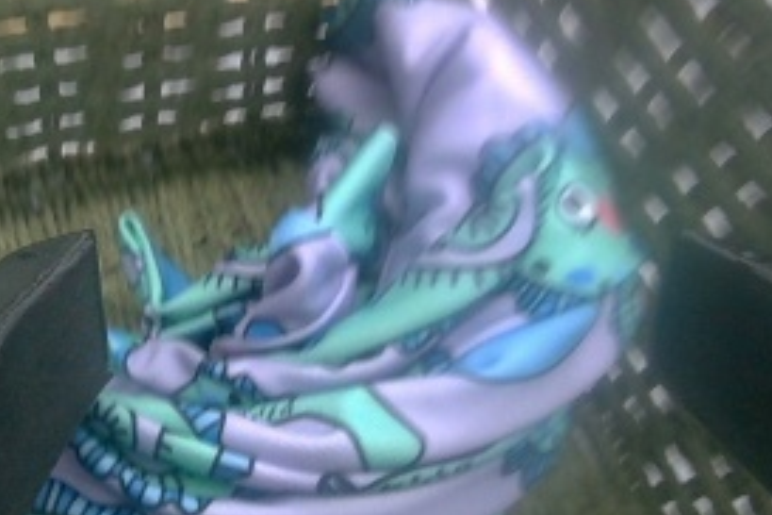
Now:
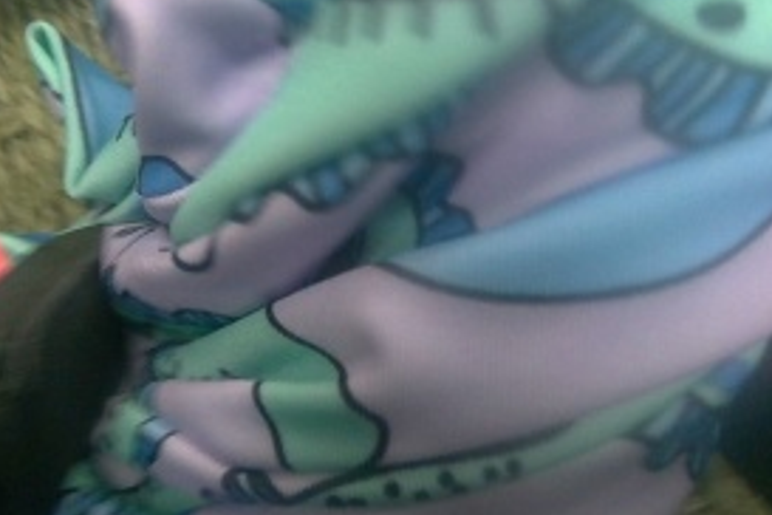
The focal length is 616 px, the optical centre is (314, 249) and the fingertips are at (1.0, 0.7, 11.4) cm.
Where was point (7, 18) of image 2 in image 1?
[68, 201]
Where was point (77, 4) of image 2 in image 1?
[118, 198]
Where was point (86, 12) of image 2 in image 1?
[124, 203]
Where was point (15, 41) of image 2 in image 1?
[71, 217]
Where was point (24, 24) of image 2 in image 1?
[79, 207]
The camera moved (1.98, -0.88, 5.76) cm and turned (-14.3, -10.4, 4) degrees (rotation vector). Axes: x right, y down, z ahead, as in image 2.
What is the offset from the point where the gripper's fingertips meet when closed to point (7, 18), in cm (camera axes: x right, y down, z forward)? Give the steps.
Match in image 1: (68, 201)
Lens distortion: small
Without the rotation = (68, 201) rotated by (14.3, 10.4, -4) degrees = (174, 61)
Disparity in x = 174 − 7 = 167 px
Pixels from centre = 174 − 314 = -140 px
Depth = (focal length × move right − pixels from centre × move ahead) / disparity = (616 × 1.98 − (-140) × 5.76) / 167 = (1219.68 − (-806.4)) / 167 = 2026.08 / 167 = 12.1 cm
Right of the camera = (x − centre x) × depth / focal length = (7 − 314) × 12.1 / 616 = -6.0 cm
Down from the camera = (y − centre y) × depth / focal length = (18 − 249) × 12.1 / 616 = -4.5 cm
From the fingertips = (right, down, depth) − fingertips = (-6.0, -4.5, 12.1) − (1.0, 0.7, 11.4) = (-7.0, -5.2, 0.7) cm
Between the fingers? no
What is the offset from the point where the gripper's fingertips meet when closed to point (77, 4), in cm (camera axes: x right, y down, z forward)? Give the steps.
Match in image 1: (118, 198)
Lens distortion: small
Without the rotation = (118, 198) rotated by (14.3, 10.4, -4) degrees = (221, 52)
Disparity in x = 221 − 77 = 144 px
Pixels from centre = 221 − 314 = -93 px
Depth = (focal length × move right − pixels from centre × move ahead) / disparity = (616 × 1.98 − (-93) × 5.76) / 144 = (1219.68 − (-535.68)) / 144 = 1755.36 / 144 = 12.2 cm
Right of the camera = (x − centre x) × depth / focal length = (77 − 314) × 12.2 / 616 = -4.7 cm
Down from the camera = (y − centre y) × depth / focal length = (4 − 249) × 12.2 / 616 = -4.9 cm
From the fingertips = (right, down, depth) − fingertips = (-4.7, -4.9, 12.2) − (1.0, 0.7, 11.4) = (-5.7, -5.6, 0.8) cm
Between the fingers? no
